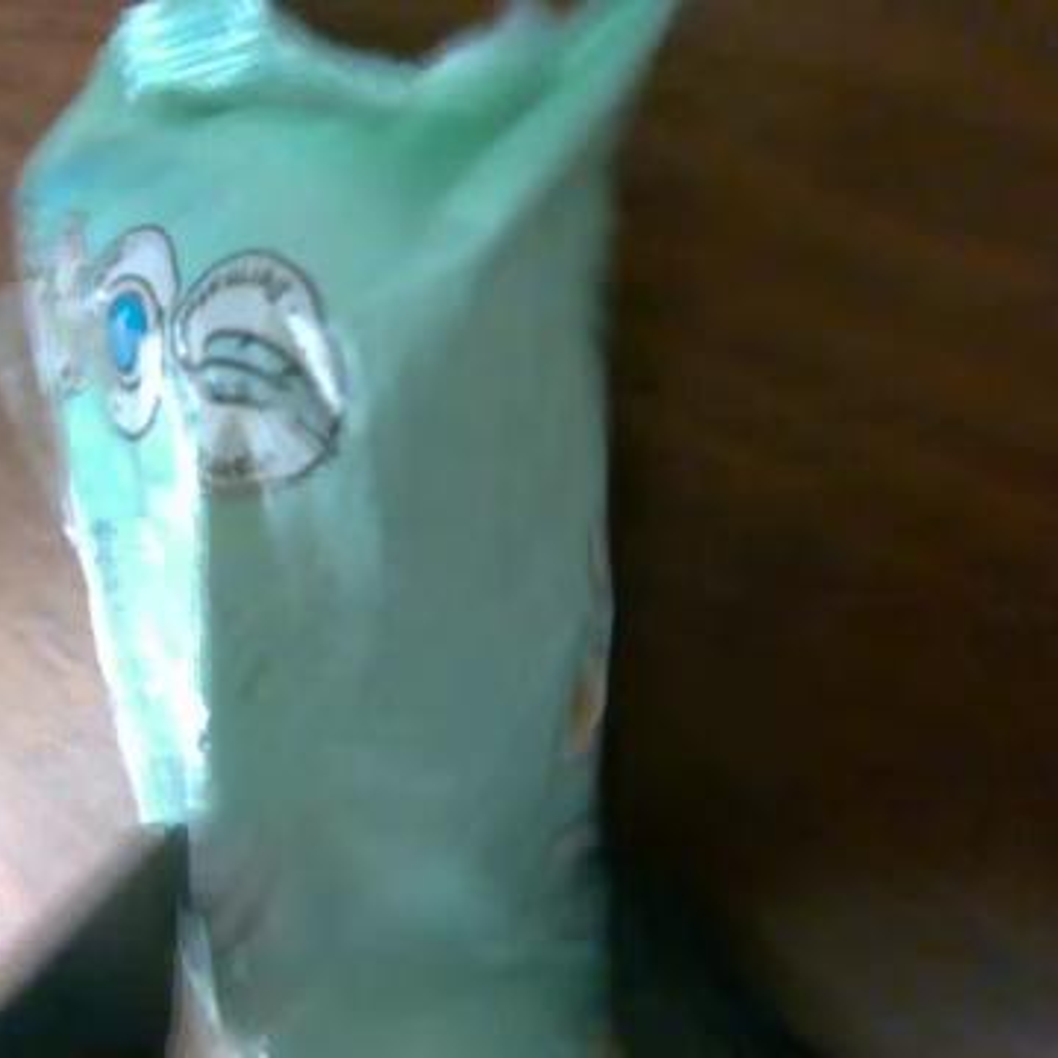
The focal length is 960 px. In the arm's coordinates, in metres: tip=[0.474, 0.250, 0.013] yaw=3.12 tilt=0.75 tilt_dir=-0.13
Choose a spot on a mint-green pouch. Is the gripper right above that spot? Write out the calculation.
Mint-green pouch: pixel (318, 210)
Where the gripper would land: (389, 875)
Error right in the picture ≈ -0.007 m
Error up in the picture ≈ 0.063 m
Picture right, in the arm's axes = (cos(yaw), sin(yaw)) = (cos(3.12), sin(3.12)) = (-1.000, 0.022)
Picture up, in the arm's axes = (-sin(yaw), cos(yaw)) = (-0.022, -1.000)
Move = error right × picture right + error up × picture up = -0.007 × (-1.000, 0.022) + 0.063 × (-0.022, -1.000) = (0.006, -0.063) m
New position = tip + move = (0.474, 0.250) + (0.006, -0.063) = (0.480, 0.187) m
Distance to move = √(0.006² + (-0.063)²) = 0.063 m
Lined up (within 0.02 m)? 0.063 ≥ 0.02, so no
